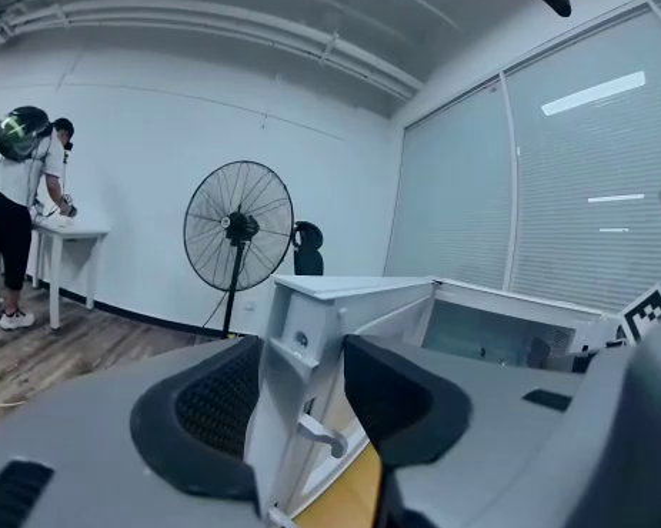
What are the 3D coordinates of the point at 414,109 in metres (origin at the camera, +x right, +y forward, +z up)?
(0.864, 1.723, 1.463)

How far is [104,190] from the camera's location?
1183 mm

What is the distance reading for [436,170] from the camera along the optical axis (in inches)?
59.27

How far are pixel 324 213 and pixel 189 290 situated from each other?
4.517ft

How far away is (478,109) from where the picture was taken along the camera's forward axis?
112.6 cm

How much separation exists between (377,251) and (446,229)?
71.1 cm

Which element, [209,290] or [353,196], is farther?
[353,196]

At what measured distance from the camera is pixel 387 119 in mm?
2069

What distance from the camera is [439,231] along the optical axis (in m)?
1.45

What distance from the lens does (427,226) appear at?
60.95 inches

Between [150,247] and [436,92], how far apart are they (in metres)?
2.83

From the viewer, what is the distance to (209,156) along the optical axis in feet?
4.91

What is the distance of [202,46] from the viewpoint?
122.9cm

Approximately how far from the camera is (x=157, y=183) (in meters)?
1.37

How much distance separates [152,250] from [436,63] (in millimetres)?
3078

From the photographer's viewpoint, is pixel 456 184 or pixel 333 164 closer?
pixel 456 184

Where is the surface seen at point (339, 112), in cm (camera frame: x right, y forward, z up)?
(12.3, 186.3, 153.1)

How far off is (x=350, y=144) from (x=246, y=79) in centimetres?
122.1

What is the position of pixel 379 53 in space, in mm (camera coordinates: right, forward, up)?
(616, 1696, 2264)

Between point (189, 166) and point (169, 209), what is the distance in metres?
0.41
